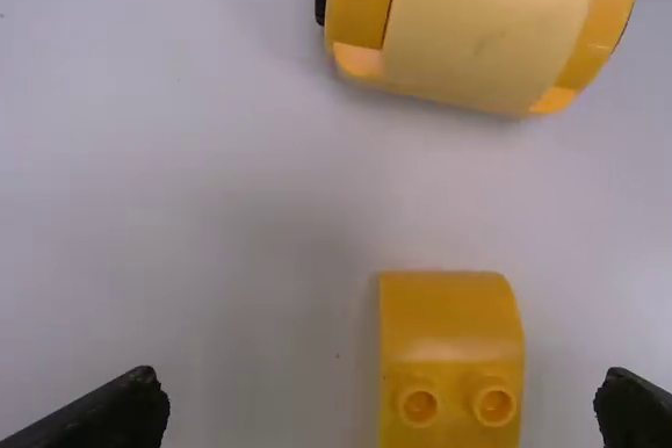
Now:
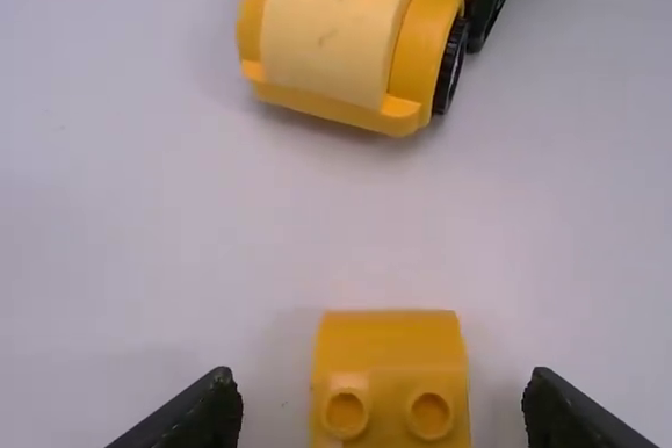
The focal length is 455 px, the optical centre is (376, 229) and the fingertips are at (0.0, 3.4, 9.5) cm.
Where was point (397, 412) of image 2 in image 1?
[465, 399]
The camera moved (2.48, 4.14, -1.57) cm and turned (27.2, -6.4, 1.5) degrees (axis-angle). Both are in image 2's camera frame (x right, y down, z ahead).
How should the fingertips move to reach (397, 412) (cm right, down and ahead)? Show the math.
Same point in image 1: (465, 399)
Lens distortion: small
With the camera's turn undone = (465, 399) rotated by (-27.2, 6.4, -1.5) degrees = (578, 739)
Shift in y = 739 − 412 = 327 px
Pixels from centre = 739 − 229 = 510 px
Depth = (focal length × move down − pixels from centre × move ahead) / shift = (455 × 4.14 − 510 × (-1.57)) / 327 = (1883.7 − (-800.7)) / 327 = 2684.4 / 327 = 8.2 cm
Right of the camera = (x − centre x) × depth / focal length = (397 − 376) × 8.2 / 455 = 0.4 cm
Down from the camera = (y − centre y) × depth / focal length = (412 − 229) × 8.2 / 455 = 3.3 cm
Offset = (right, down, depth) − fingertips = (0.4, 3.3, 8.2) − (0.0, 3.4, 9.5) = (0.4, -0.1, -1.3) cm
Between the fingers? yes
